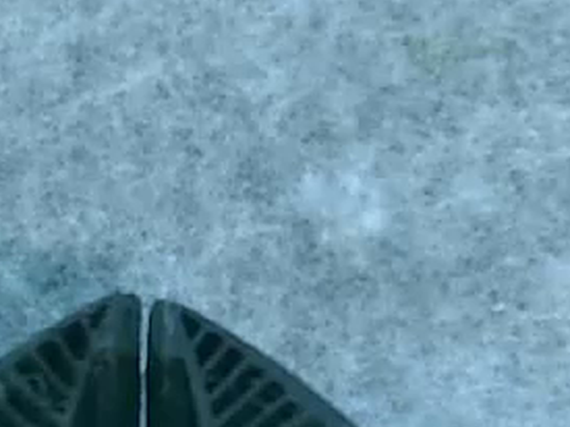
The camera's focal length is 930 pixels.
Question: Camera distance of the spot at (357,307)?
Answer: approx. 5.5 inches

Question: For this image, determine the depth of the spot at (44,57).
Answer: approx. 5.7 inches

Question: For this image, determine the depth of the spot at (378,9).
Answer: approx. 5.6 inches

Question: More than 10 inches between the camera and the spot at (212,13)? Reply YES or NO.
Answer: NO

